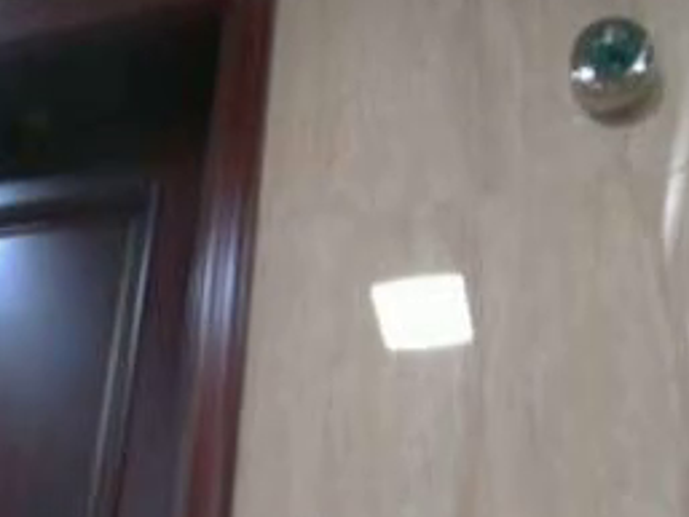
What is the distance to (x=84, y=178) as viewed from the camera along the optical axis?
1260 millimetres

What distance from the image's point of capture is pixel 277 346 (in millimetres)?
932

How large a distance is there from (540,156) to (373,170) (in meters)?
0.185

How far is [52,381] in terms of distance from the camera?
1109 mm

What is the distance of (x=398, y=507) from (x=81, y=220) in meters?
0.628

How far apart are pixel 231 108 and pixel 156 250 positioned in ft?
0.623

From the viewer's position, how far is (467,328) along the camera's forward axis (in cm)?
89.3

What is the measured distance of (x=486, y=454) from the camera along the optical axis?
82.5 centimetres

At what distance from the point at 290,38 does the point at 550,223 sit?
1.314 ft

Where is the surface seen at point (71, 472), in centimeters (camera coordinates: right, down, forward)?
(-33.5, 19.6, 103.8)

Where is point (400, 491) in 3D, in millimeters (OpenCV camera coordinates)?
(53, 168, 826)

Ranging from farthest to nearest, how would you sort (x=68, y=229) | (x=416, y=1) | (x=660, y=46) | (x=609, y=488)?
(x=68, y=229) > (x=416, y=1) > (x=660, y=46) > (x=609, y=488)

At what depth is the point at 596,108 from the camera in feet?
3.216

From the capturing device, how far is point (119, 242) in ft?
3.913

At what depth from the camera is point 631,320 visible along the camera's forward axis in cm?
85.8

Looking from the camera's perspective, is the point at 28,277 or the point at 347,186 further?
the point at 28,277

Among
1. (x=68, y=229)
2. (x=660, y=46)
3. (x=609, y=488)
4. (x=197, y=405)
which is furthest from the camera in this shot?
(x=68, y=229)

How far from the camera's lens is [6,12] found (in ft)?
4.134

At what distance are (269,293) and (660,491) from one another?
1.419 ft

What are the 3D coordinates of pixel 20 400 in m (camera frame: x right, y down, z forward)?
(-0.422, 0.138, 1.107)

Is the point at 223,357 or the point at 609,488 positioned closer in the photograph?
the point at 609,488

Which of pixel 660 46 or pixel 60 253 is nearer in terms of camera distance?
pixel 660 46

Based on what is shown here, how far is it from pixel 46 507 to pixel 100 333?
188mm
